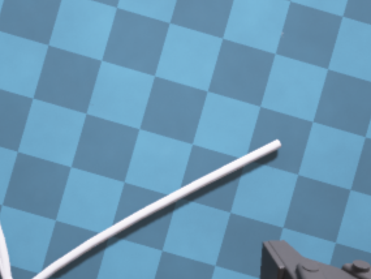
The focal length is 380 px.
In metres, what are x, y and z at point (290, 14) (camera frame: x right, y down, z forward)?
(0.077, -0.091, 0.300)

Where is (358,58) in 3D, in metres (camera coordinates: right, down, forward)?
(0.127, -0.059, 0.304)

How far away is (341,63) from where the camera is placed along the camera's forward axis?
302 millimetres

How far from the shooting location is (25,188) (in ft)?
0.873

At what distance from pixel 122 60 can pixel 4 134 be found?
4.04 inches

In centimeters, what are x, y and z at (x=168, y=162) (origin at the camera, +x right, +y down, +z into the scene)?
(-1.3, 1.7, 28.0)

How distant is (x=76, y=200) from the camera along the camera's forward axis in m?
0.270

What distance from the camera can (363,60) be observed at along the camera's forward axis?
0.304m

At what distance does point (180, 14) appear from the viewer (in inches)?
11.45

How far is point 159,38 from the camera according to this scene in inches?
11.31

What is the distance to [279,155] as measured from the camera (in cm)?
29.0

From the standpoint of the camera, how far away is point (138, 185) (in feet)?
0.906

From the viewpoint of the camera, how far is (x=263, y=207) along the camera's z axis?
286mm
